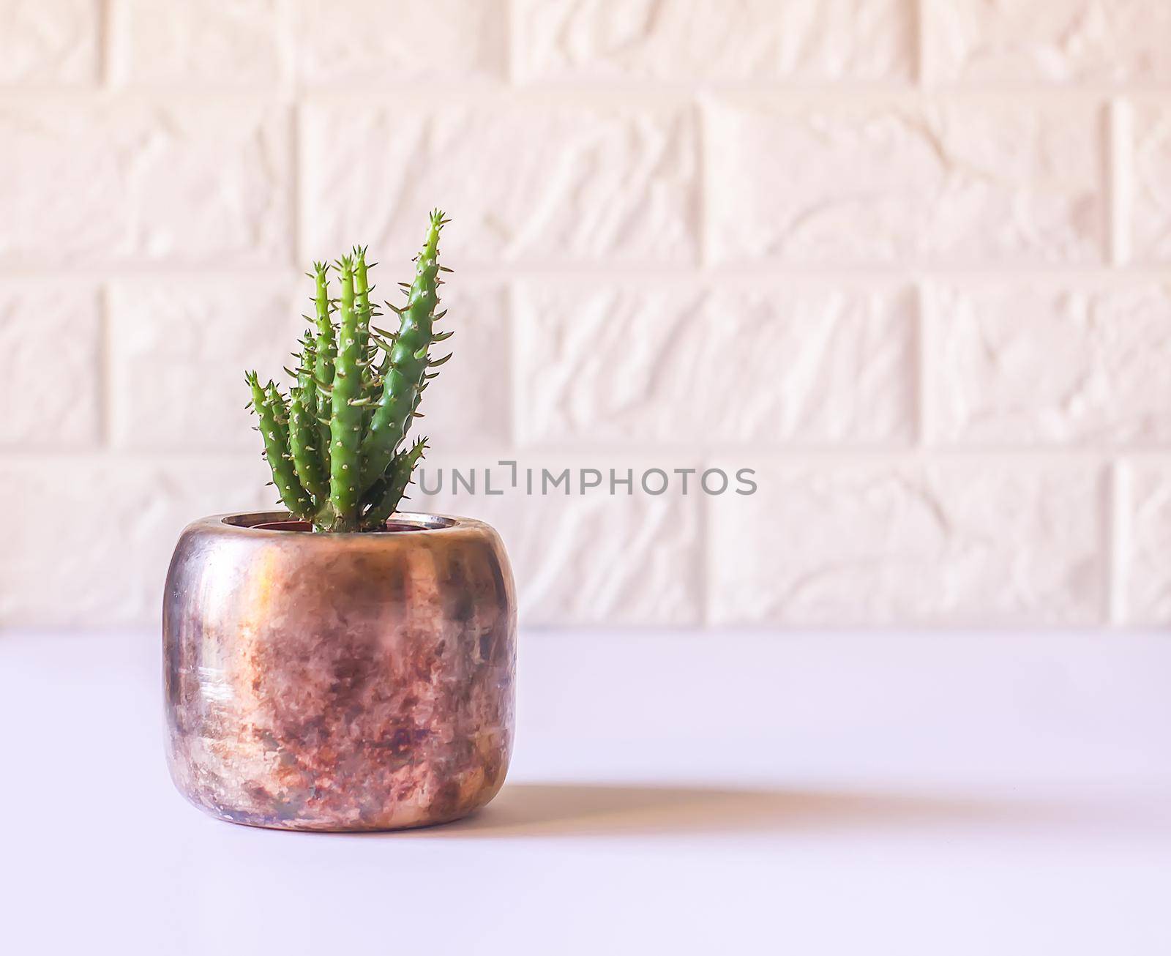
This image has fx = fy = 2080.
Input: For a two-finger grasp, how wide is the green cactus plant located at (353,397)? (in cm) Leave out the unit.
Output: 4.9
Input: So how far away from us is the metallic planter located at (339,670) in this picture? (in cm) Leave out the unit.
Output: 54.2
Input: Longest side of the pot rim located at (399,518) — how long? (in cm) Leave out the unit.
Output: 8.5
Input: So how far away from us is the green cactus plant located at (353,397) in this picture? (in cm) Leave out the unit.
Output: 55.2
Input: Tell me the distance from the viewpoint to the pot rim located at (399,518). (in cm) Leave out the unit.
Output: 60.1
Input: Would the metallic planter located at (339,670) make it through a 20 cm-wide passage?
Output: Yes
